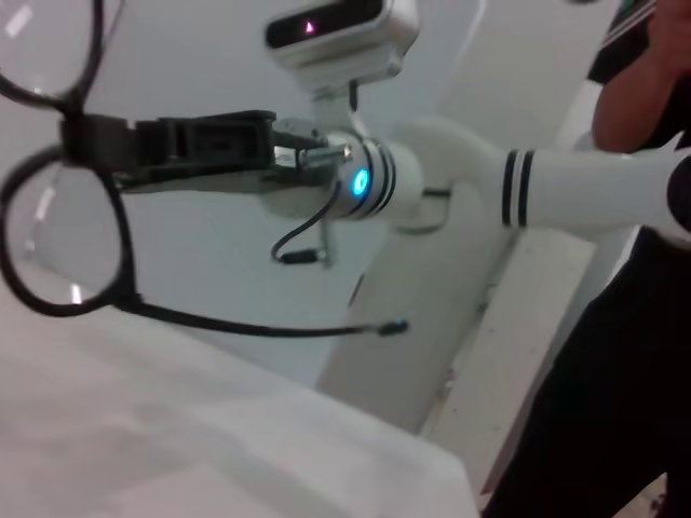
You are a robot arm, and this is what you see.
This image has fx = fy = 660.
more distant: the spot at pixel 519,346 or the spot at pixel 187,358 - The spot at pixel 519,346
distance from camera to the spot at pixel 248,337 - 80.1 centimetres
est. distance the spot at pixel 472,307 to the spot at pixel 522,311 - 13.4 centimetres
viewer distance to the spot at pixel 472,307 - 184.7 centimetres
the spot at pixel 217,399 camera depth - 63.7 centimetres
